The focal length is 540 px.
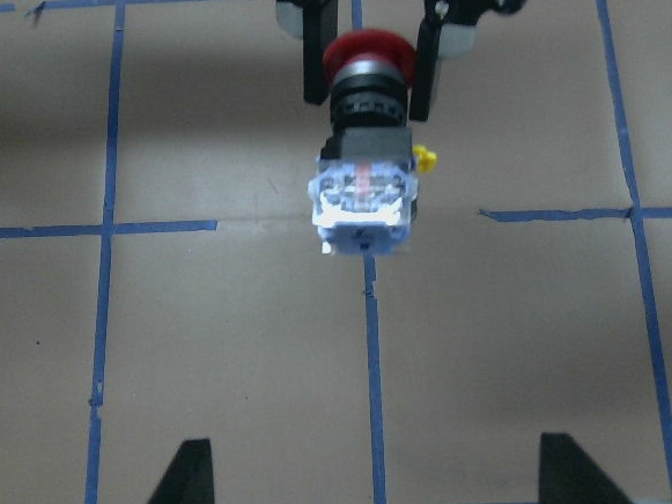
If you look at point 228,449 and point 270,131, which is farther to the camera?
point 270,131

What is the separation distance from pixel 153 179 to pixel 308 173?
14.5cm

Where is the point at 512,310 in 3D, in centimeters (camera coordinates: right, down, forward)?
(15.2, 5.0, 46.4)

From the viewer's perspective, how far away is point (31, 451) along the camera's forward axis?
0.453 metres

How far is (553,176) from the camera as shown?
489 mm

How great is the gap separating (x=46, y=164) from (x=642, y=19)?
1.931 ft

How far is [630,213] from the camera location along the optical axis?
18.83 inches

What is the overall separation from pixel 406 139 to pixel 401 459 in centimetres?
29.1

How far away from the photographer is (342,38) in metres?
0.289

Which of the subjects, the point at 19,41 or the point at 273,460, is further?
the point at 19,41

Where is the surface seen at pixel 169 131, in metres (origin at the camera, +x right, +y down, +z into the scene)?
(-0.159, -0.115, 0.513)

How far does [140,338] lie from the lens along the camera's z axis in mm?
471

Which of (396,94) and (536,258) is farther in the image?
(536,258)

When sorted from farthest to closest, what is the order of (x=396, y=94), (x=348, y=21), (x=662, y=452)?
(x=348, y=21)
(x=662, y=452)
(x=396, y=94)

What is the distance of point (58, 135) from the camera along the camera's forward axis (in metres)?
0.516

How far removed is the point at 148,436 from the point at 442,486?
0.812 ft

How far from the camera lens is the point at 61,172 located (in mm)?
508

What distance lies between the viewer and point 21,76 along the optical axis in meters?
0.532

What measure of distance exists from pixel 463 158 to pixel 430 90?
204mm

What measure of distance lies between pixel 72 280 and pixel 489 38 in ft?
1.483

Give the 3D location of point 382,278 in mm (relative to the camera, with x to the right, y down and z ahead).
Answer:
(41, 23, 475)

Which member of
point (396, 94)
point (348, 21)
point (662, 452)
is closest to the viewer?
point (396, 94)

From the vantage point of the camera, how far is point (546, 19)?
20.60 inches
